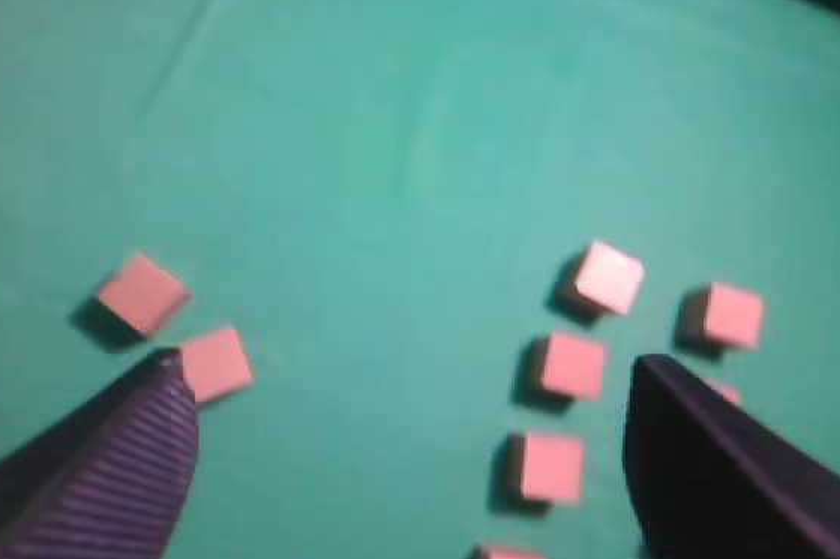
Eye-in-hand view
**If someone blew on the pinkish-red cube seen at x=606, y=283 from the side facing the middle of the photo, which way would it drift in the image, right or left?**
right

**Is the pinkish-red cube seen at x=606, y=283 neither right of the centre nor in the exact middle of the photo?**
no

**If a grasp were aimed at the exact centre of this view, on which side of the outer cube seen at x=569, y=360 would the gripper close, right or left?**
left

